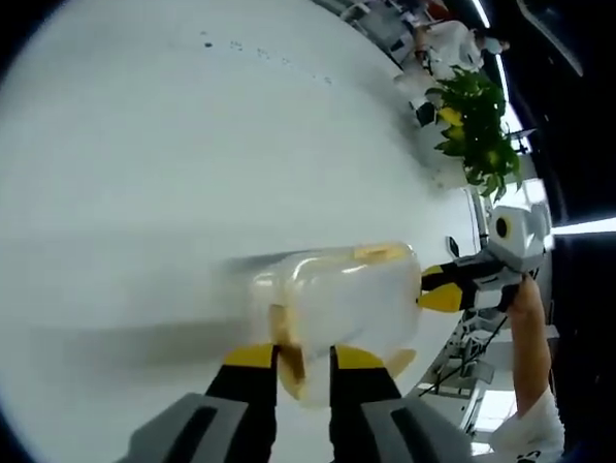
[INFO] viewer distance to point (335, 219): 25.2 centimetres
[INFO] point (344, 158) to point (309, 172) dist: 7.6 centimetres
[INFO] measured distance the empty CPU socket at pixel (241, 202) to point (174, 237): no empty CPU socket in this image
